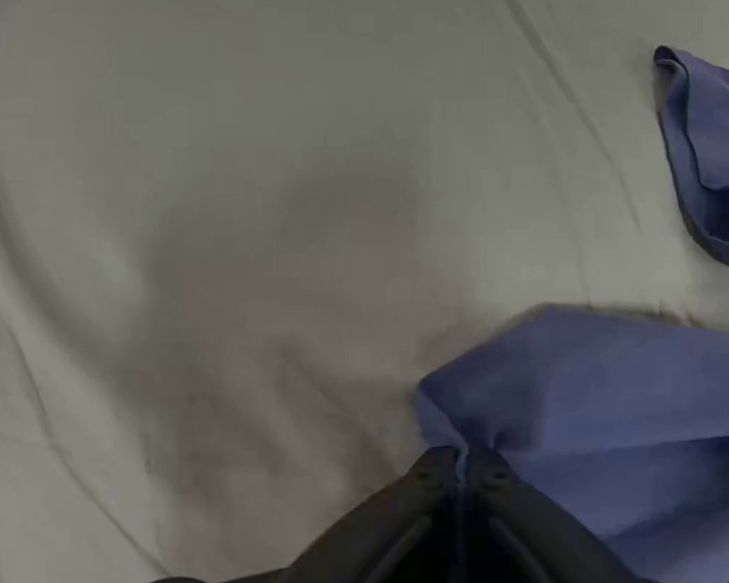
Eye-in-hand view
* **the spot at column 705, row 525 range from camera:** 3.9 inches.
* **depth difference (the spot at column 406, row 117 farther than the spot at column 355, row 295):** 0.9 inches.
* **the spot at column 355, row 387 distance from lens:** 5.0 inches.
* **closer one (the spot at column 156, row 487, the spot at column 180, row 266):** The spot at column 156, row 487.
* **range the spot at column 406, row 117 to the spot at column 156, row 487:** 6.7 inches.
